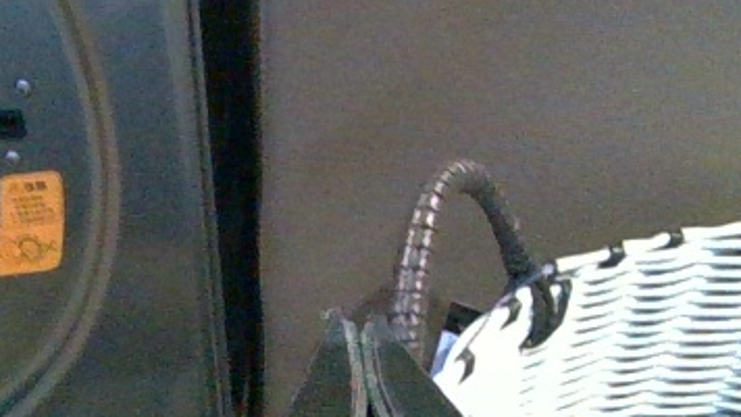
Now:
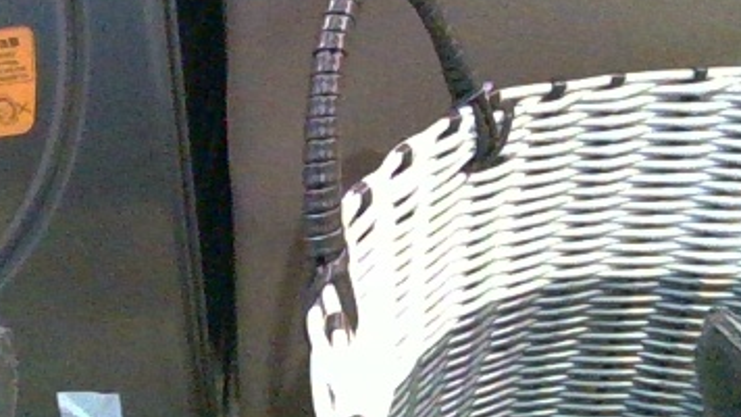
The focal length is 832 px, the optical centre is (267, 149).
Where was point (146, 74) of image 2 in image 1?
[179, 216]
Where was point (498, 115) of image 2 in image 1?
[555, 290]
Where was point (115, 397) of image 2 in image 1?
out of view
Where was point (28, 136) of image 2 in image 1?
[54, 272]
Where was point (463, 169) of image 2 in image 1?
[519, 347]
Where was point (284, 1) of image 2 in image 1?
[324, 139]
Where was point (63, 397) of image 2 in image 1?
out of view
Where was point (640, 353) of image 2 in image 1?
out of view
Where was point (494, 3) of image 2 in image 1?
[544, 143]
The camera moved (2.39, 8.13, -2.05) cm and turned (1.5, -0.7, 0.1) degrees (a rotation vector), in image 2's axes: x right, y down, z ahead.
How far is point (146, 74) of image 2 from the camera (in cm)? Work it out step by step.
In image 1: (179, 216)
Lens distortion: small
Without the rotation = (179, 216) rotated by (-1.5, 0.7, -0.1) degrees = (189, 238)
Parallax in y = 238 - 74 = 164 px
Pixels from centre = 238 - 149 = 89 px
Depth = (focal length × move down - pixels from centre × move ahead) / parallax = (832 × 8.13 - 89 × (-2.05)) / 164 = (6764.16 - (-182.45)) / 164 = 6946.61 / 164 = 42.4 cm
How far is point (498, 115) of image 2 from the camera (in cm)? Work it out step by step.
In image 1: (555, 290)
Lens distortion: small
Without the rotation = (555, 290) rotated by (-1.5, 0.7, -0.1) degrees = (568, 313)
Parallax in y = 313 - 115 = 198 px
Pixels from centre = 313 - 149 = 164 px
Depth = (focal length × move down - pixels from centre × move ahead) / parallax = (832 × 8.13 - 164 × (-2.05)) / 198 = (6764.16 - (-336.2)) / 198 = 7100.36 / 198 = 35.9 cm
